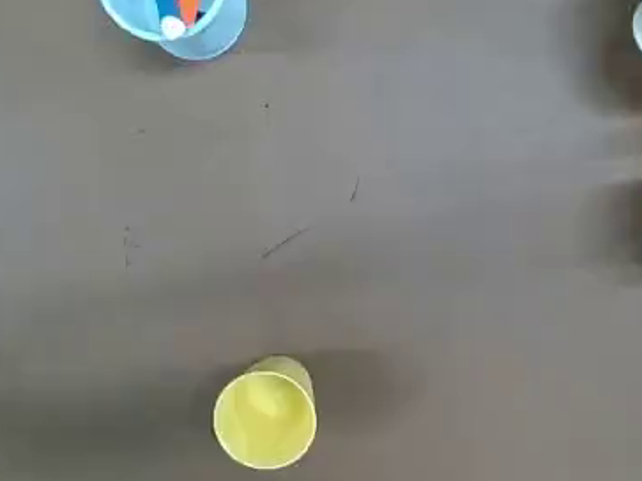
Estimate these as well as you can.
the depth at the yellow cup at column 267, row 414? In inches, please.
22.4 in
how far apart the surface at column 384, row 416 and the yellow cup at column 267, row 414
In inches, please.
3.9 in
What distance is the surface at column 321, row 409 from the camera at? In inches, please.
23.1 in
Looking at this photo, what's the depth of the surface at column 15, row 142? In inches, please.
23.0 in
